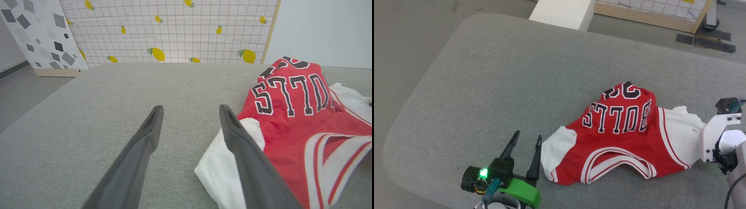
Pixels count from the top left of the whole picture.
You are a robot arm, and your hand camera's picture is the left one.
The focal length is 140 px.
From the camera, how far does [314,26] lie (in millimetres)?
901

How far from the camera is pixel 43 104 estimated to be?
0.301m

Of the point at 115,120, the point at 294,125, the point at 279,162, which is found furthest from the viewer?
the point at 115,120

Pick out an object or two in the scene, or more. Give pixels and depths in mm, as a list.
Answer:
- grey-patterned panel (38, 35): 952 mm
- lemon-print grid panel (174, 28): 840 mm

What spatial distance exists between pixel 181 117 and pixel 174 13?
0.755 metres

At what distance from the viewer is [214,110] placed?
9.66 inches

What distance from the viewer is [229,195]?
0.136 metres

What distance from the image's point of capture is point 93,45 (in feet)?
3.143

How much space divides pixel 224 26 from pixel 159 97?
28.34 inches

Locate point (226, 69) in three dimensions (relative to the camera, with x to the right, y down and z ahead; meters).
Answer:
(0.109, -0.079, 0.384)

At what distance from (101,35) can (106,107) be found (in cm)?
87.3

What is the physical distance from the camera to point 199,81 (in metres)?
0.328

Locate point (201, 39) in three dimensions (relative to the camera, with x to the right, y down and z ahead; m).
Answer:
(0.096, -0.362, 0.861)

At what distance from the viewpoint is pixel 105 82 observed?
348 millimetres

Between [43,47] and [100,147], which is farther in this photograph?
[43,47]

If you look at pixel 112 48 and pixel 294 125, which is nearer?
pixel 294 125

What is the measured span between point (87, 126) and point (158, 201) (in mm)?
169

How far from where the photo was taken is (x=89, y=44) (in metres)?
0.956
